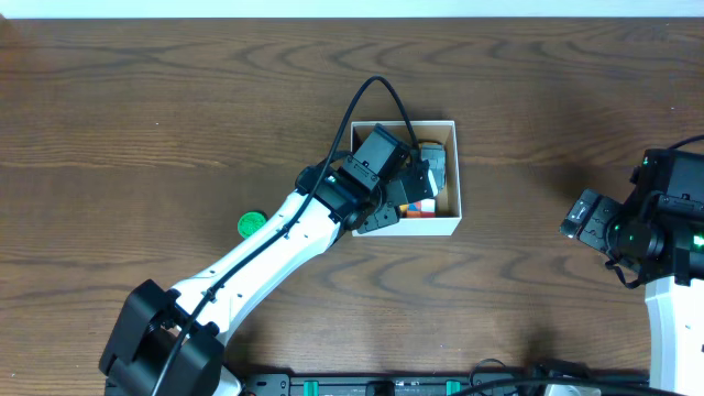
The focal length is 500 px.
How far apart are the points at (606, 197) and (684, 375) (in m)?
0.27
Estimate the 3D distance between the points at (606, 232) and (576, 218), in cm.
4.4
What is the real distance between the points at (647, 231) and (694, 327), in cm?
9.0
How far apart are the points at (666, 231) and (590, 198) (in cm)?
19.7
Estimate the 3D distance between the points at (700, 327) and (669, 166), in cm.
16.8
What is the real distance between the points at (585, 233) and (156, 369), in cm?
51.9
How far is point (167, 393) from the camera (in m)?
0.42
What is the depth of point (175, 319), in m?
0.45
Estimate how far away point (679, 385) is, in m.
0.42
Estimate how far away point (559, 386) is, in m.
0.65
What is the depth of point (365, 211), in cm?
55.9
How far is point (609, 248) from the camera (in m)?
0.62
